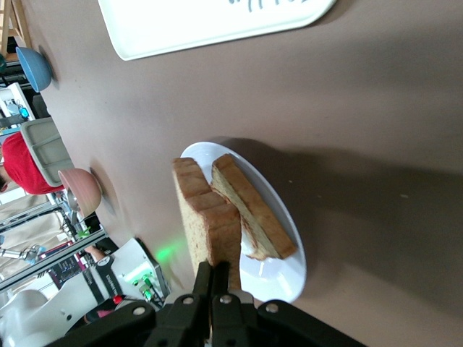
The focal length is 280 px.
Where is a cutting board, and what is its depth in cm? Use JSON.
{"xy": [145, 28], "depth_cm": 36.1}
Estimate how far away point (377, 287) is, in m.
0.254
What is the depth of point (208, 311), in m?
0.128
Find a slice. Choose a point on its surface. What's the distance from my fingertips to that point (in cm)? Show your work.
Where the fingertips would meet: pixel (214, 276), depth ≈ 16.4 cm
Slice: pixel (269, 240), depth ≈ 26.0 cm
Ahead = object depth − fingertip depth = 26.0 − 16.4 = 9.6 cm
Right of the fingertips ≈ 4.5 cm
Down from the fingertips ≈ 0.1 cm
Distance = √(ahead² + right² + down²) = √(9.6² + 4.5² + 0.1²) = 10.6 cm
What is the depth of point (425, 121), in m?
0.173
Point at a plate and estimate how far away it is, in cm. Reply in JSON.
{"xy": [270, 278], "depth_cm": 33.7}
